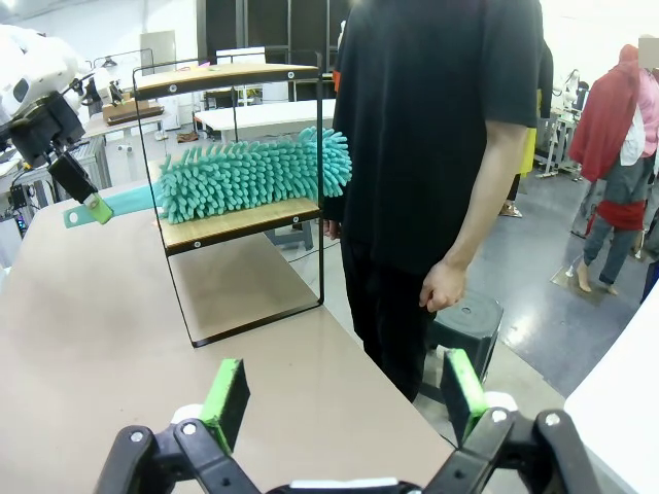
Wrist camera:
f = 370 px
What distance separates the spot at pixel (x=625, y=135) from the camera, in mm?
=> 1421 mm.
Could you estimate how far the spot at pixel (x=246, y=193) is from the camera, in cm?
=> 49.0 cm.
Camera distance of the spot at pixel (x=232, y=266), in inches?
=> 26.1 in.
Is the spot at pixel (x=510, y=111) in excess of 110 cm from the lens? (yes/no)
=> No.
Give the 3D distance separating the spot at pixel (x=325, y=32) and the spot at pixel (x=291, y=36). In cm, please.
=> 91.5 cm.
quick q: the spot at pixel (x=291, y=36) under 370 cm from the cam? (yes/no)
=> No.
